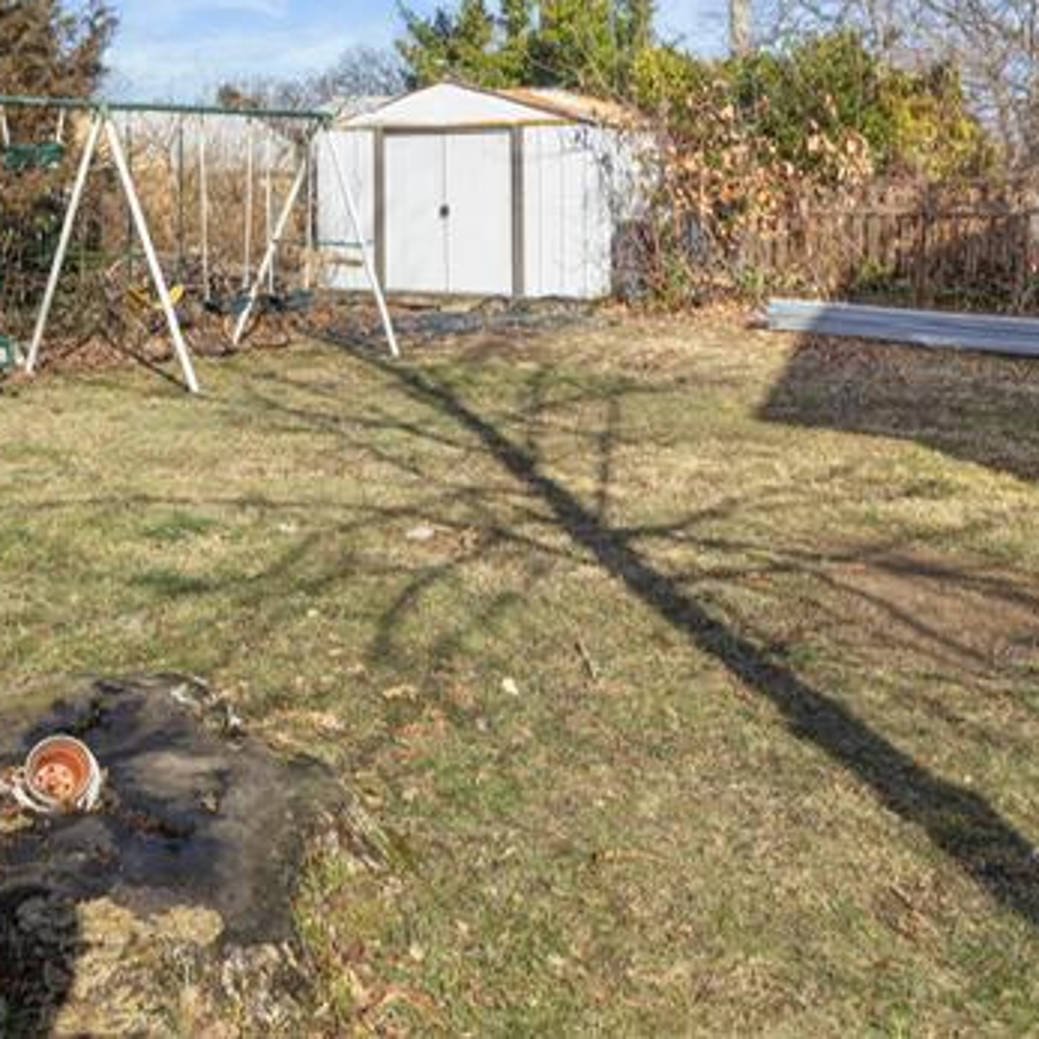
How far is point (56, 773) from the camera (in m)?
3.400
